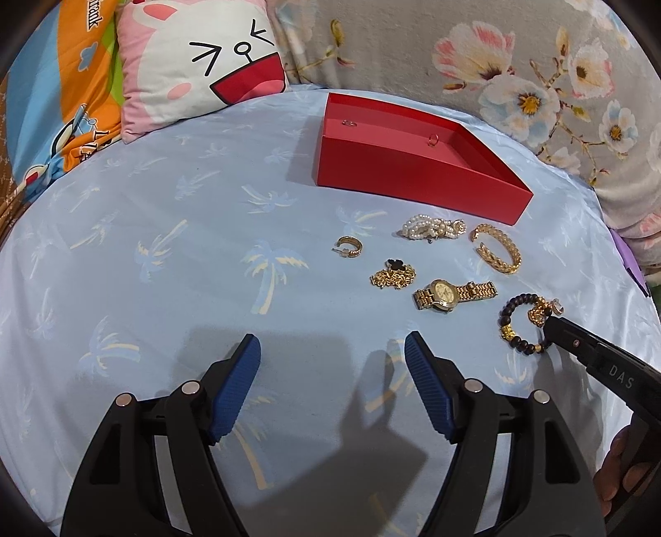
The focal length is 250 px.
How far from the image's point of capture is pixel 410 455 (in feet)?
0.31

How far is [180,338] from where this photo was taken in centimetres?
11.6

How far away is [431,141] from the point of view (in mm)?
383

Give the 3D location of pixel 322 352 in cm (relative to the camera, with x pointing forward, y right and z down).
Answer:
(12.7, -0.5, 4.3)

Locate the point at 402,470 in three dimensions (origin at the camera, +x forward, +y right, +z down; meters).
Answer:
(0.089, 0.034, 0.096)

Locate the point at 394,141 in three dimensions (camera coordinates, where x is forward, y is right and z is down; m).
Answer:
(0.346, 0.098, -0.194)

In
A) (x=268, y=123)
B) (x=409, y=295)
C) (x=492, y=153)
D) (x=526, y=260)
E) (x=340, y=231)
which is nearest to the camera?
(x=409, y=295)

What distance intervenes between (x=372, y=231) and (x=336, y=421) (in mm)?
140

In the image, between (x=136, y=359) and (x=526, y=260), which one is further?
(x=526, y=260)

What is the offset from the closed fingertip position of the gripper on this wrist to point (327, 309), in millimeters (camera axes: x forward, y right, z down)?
(13, -1, -11)

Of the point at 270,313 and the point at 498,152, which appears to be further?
the point at 498,152

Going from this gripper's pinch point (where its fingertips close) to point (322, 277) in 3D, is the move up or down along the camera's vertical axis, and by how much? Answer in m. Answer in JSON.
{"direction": "up", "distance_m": 0.029}

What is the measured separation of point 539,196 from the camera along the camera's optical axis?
34.0 cm

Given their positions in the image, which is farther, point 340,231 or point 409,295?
point 340,231

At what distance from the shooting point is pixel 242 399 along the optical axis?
0.287 ft

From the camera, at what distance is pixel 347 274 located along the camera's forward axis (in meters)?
0.16

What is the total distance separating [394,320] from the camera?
0.475 ft

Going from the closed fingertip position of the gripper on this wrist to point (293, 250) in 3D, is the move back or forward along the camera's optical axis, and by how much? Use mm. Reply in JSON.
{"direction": "forward", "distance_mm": 39}

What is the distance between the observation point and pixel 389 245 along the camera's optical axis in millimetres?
187

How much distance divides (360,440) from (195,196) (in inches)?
8.64

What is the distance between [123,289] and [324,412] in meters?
0.14

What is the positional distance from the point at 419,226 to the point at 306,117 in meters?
0.31

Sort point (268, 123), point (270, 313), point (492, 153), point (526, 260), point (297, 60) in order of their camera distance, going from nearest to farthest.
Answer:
1. point (270, 313)
2. point (526, 260)
3. point (492, 153)
4. point (268, 123)
5. point (297, 60)

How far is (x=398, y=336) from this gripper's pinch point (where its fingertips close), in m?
0.04

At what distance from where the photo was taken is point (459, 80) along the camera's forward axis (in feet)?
1.33

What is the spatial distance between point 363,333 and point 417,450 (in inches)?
2.82

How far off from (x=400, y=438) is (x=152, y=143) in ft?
1.42
